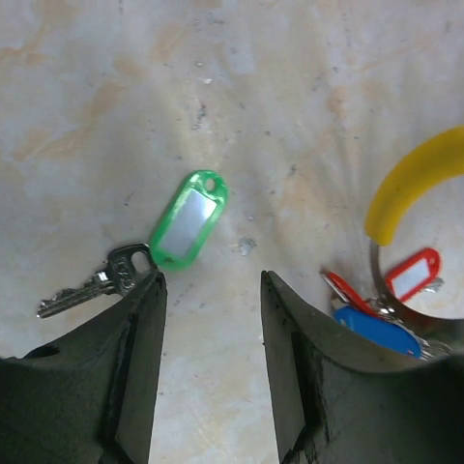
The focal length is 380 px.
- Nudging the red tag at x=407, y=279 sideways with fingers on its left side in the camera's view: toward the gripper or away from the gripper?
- Away from the gripper
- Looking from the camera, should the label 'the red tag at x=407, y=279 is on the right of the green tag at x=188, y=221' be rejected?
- No
